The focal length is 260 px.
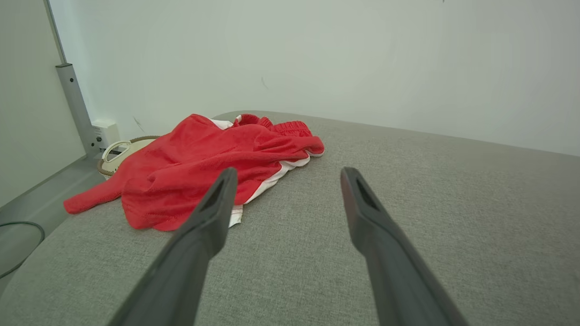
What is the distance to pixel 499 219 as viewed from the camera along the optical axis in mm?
263

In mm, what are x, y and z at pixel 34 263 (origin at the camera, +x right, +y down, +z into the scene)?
(-237, 93, 221)

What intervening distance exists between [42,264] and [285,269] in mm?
222

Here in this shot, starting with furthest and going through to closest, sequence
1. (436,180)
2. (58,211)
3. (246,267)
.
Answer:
(58,211)
(436,180)
(246,267)

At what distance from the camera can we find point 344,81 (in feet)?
2.087

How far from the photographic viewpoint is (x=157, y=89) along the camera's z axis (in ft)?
2.497

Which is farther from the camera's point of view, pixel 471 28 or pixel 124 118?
pixel 124 118

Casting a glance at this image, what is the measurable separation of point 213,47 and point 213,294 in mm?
640

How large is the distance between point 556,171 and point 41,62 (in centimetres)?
113.8

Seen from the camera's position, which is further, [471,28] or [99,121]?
[99,121]

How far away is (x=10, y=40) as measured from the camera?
22.75 inches

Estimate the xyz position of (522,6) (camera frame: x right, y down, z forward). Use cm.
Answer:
(46.2, -31.2, 49.7)

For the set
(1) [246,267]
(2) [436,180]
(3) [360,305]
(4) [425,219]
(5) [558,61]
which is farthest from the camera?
(5) [558,61]

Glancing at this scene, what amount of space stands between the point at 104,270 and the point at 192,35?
2.084ft

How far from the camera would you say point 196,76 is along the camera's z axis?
71.6cm

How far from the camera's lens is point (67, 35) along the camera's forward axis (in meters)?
0.711

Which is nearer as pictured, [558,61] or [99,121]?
[558,61]

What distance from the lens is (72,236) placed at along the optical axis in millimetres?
246

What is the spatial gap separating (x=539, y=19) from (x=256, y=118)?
598mm

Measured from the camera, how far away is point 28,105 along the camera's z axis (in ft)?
2.109

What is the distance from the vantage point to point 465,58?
55.9 cm

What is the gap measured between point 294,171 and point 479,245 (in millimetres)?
202

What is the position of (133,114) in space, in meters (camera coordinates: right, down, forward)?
(-0.508, -0.158, 0.821)
